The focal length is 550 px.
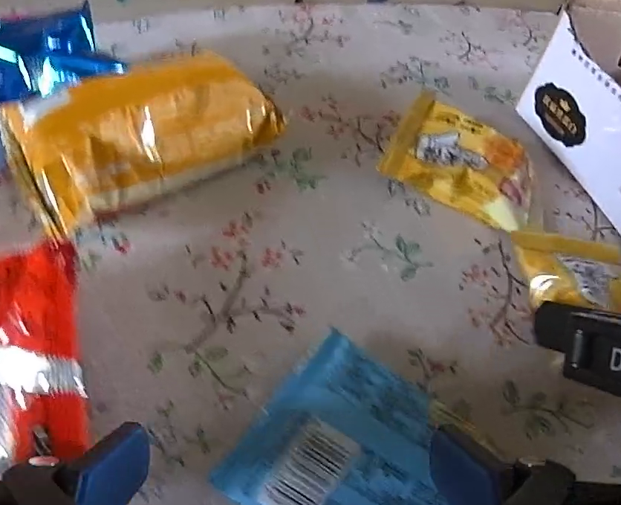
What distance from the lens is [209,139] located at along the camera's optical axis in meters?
0.220

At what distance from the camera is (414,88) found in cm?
31.6

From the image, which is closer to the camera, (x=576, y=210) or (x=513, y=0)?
(x=576, y=210)

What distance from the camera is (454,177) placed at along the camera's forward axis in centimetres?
24.7

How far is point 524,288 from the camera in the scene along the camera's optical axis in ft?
0.766

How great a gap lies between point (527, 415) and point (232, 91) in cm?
17.8

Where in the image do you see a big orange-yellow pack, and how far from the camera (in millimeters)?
(142, 137), 202 millimeters

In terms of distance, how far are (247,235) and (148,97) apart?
0.069m

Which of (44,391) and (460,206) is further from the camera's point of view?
(460,206)

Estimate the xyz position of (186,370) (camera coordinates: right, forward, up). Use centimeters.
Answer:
(-4.3, 18.5, -4.0)

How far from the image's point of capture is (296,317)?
0.672ft

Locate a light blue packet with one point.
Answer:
[342,450]

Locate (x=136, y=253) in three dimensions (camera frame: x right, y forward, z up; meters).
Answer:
(-0.068, 0.211, 0.000)

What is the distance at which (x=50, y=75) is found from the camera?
213mm

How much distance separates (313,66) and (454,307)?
6.80 inches

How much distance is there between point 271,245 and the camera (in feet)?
0.735

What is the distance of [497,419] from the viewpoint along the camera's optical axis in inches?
7.58

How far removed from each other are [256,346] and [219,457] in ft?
0.141

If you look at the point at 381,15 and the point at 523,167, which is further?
the point at 381,15
